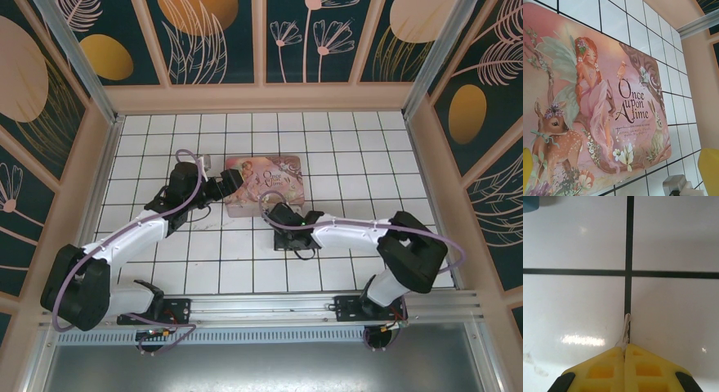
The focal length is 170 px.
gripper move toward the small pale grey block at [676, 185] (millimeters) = right by 82, down by 135 and forward by 77
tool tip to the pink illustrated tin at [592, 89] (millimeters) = 104
